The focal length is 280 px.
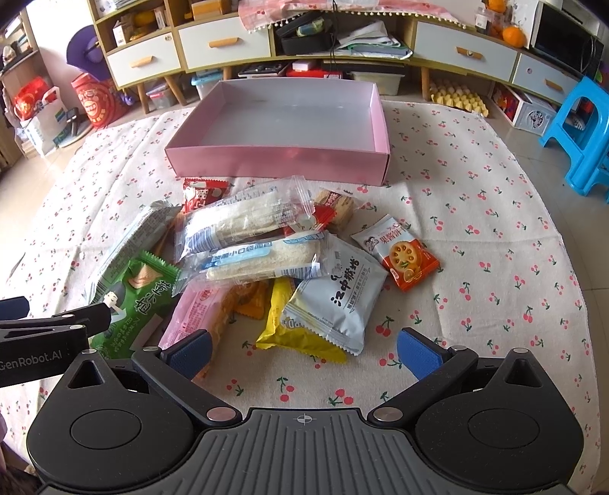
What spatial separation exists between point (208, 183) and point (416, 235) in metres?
0.226

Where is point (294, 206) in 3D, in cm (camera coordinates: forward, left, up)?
(22.7, 0.9, 4.5)

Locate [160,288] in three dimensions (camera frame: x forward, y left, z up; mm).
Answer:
(200, 113, -20)

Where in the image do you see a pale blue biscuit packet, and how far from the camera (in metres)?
(335, 297), 0.205 metres

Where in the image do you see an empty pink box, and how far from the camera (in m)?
[278,160], 0.288 m

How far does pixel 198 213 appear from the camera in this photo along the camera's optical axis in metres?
0.243

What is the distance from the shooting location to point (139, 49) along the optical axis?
0.790m

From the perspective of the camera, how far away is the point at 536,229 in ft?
0.887

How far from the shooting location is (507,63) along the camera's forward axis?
0.735 metres

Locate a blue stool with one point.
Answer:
(582, 130)

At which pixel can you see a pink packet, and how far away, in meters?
(194, 312), 0.194 meters

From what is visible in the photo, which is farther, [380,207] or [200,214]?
[380,207]

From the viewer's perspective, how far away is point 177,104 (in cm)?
110.3

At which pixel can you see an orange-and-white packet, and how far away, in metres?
[400,255], 0.250 metres

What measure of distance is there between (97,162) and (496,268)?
0.621 m

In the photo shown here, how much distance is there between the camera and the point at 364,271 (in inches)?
8.93

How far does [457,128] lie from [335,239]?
0.392m

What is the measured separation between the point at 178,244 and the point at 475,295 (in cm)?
27.8

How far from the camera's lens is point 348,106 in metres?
0.408

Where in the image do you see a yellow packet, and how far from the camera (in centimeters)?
(282, 328), 19.8 centimeters

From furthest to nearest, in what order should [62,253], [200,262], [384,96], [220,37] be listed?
1. [384,96]
2. [220,37]
3. [62,253]
4. [200,262]

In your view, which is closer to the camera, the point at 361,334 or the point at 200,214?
the point at 361,334

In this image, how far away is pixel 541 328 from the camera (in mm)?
205
